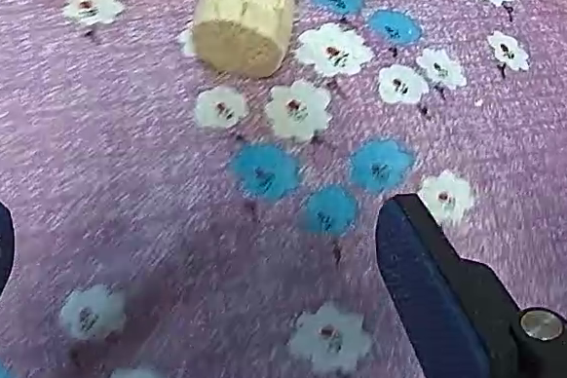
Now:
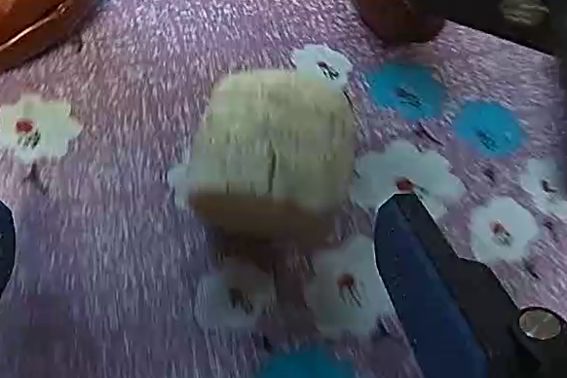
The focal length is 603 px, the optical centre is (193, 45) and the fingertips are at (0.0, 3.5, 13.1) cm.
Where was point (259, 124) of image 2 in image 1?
out of view
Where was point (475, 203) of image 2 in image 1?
[382, 65]
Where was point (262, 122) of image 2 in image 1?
out of view
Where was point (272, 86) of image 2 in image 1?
out of view
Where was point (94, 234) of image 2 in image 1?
[130, 68]
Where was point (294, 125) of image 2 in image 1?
out of view
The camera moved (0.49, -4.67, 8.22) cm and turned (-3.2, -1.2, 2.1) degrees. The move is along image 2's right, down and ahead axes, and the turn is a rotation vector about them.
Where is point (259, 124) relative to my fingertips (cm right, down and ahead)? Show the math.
In image 1: out of view, so can't triangulate
Depth by eye: about 11.6 cm
Right of the camera = (x - centre x) * depth / focal length = (259 - 193) * 11.6 / 603 = 1.3 cm
Down from the camera = (y - centre y) * depth / focal length = (124 - 45) * 11.6 / 603 = 1.5 cm
Offset = (right, down, depth) - fingertips = (1.3, 1.5, 11.6) - (0.0, 3.5, 13.1) = (1.3, -2.0, -1.5) cm
Between the fingers? no
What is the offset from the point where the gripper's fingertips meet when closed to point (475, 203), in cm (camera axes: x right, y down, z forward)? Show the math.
In image 1: (382, 65)
Lens distortion: too large to triangulate
Depth by eye: about 13.8 cm
Right of the camera: about 7.2 cm
Down from the camera: about 4.0 cm
Offset = (right, down, depth) - fingertips = (7.2, 4.0, 13.8) - (0.0, 3.5, 13.1) = (7.2, 0.5, 0.7) cm
Between the fingers? no
